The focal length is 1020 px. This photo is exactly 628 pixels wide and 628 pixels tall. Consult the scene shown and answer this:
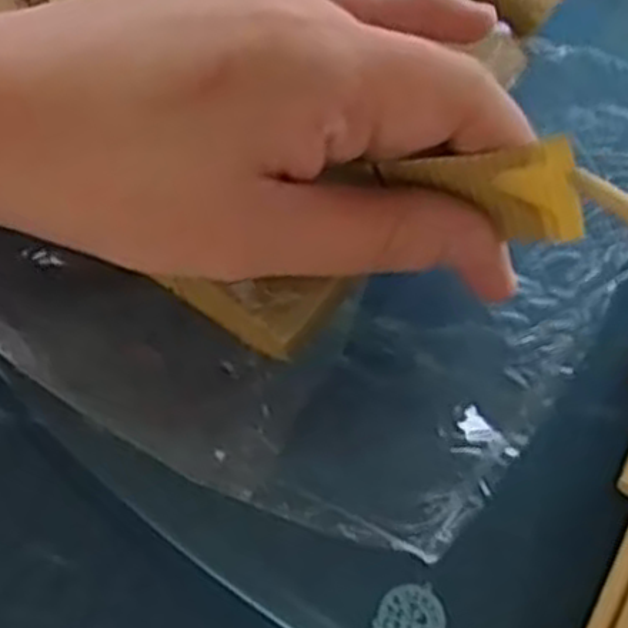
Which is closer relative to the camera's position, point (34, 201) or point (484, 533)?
point (34, 201)

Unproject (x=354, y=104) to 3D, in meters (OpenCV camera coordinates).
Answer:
(0.008, -0.045, 0.232)

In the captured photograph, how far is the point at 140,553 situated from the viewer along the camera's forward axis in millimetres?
299

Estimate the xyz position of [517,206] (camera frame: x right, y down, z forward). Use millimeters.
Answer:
(49, -25, 257)

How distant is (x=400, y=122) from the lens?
23.8 centimetres

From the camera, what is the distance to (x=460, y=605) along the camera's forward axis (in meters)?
0.270

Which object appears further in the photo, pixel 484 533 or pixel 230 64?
pixel 484 533

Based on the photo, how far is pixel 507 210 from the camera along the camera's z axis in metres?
0.259

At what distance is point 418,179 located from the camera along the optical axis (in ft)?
0.841

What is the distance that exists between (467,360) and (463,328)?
0.40 inches

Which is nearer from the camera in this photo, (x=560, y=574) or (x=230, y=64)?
(x=230, y=64)

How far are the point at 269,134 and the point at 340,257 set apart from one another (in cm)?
3.7

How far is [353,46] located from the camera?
22.9cm

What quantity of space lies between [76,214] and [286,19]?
66 mm

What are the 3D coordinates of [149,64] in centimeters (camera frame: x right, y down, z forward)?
(-3.6, -5.4, 22.7)

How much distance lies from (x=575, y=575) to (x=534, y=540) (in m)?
0.014

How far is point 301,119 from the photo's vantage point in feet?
0.750

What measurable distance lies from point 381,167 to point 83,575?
146 mm

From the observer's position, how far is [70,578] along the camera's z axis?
0.293m

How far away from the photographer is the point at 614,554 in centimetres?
27.5

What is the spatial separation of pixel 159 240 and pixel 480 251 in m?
0.080
